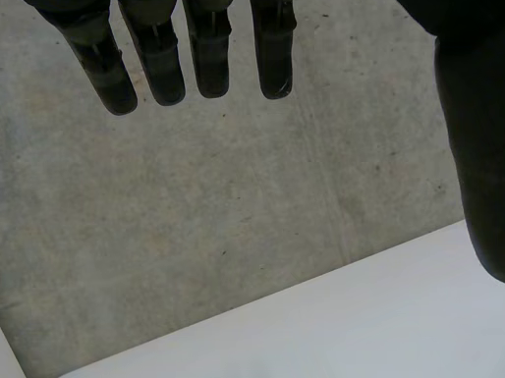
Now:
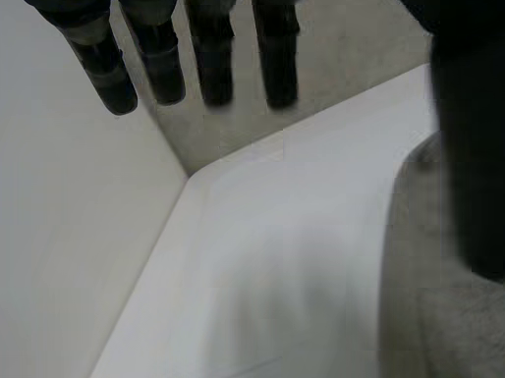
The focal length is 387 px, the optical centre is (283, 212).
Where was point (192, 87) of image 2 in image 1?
[56, 292]
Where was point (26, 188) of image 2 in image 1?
out of view
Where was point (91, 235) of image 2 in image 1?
out of view
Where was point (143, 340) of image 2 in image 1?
out of view
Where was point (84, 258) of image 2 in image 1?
out of view
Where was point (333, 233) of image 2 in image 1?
out of view
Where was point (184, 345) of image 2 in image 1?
out of view
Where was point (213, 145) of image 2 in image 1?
[73, 353]
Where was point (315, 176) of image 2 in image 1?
out of view
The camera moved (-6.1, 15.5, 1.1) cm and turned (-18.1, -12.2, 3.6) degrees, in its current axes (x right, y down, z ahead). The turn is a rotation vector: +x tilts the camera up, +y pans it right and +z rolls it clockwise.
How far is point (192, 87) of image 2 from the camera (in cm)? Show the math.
In image 1: (56, 292)
Lens distortion: small
With the camera's turn undone = (56, 292) rotated by (18.1, 12.2, -3.6) degrees = (160, 177)
Parallax in y = 177 − 87 = 90 px
Pixels from centre = 177 − 212 = -35 px
Depth = (focal length × move down − pixels from centre × move ahead) / parallax = (387 × 15.5 − (-35) × 1.1) / 90 = (5998.5 − (-38.5)) / 90 = 6037 / 90 = 67.1 cm
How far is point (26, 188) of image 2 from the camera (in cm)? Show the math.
In image 1: out of view, so can't triangulate
Estimated depth ≈ 35.9 cm
